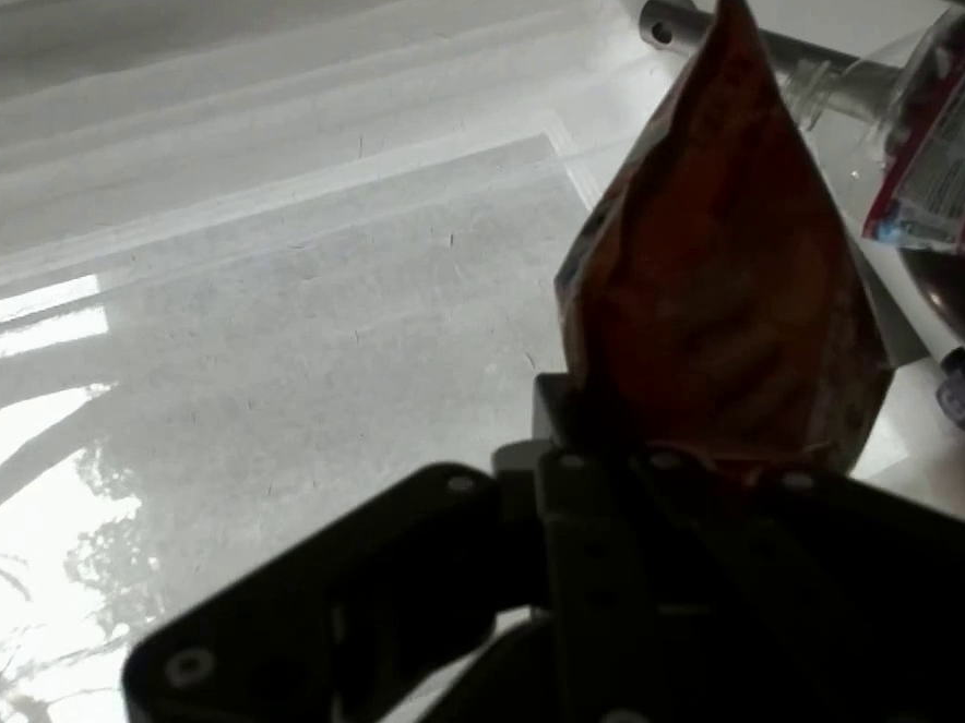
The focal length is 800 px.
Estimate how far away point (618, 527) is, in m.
0.10
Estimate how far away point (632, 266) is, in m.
0.15
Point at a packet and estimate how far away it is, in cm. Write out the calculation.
Position in the image: (733, 298)
Edges: (562, 334), (831, 197)
Apparent span = √((831 - 562)² + (334 - 197)²) = 302 px
Physical span ≈ 5.9 cm
Depth = focal length × physical span / apparent span = 800 × 5.9 / 302 = 15.6 cm
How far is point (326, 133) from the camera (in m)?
0.52
